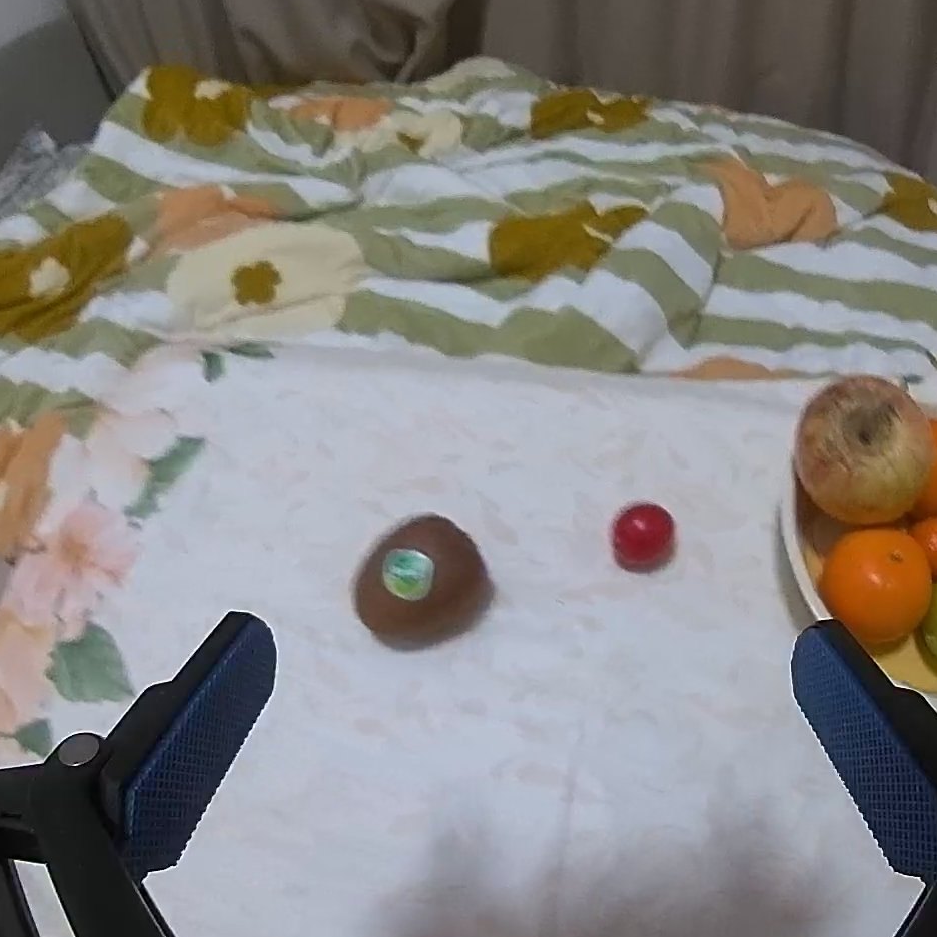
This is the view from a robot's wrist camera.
Which way in the image would the brown stickered kiwi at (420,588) need to slide to cover the red fruit at (643,533), left or right? Return JSON. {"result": "right"}
If the photo is rotated 180 degrees, on which side of the brown stickered kiwi does the red fruit at (643,533) appear, right or left? Return JSON. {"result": "left"}
